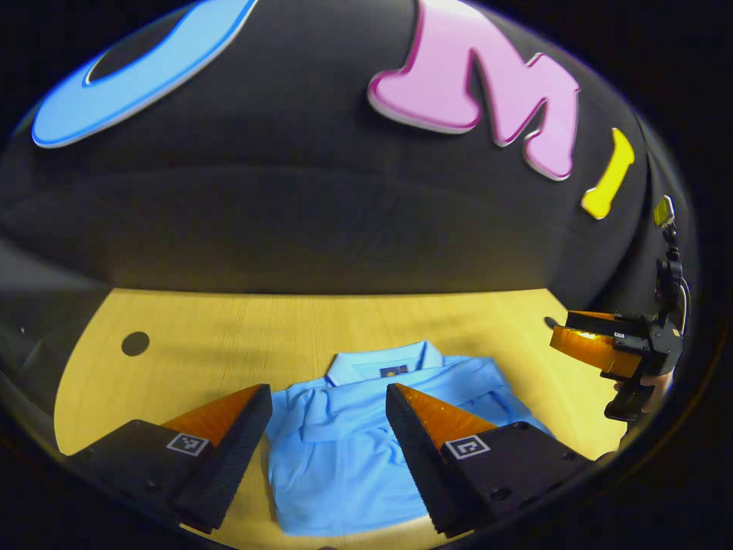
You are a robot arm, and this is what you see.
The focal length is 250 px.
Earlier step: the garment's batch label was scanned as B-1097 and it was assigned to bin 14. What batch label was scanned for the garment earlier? The batch label scanned was B-1097.
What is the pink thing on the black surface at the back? It is a large letter M.
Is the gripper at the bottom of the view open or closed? It is open.
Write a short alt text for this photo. A wrist-camera view of a blue shirt lying on a wooden table in front of a black backdrop with colorful letters.
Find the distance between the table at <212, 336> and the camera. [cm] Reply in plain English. The table at <212, 336> is at a depth of 28.9 centimetres.
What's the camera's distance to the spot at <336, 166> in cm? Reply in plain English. The range from the camera to the spot at <336, 166> is 19.6 centimetres.
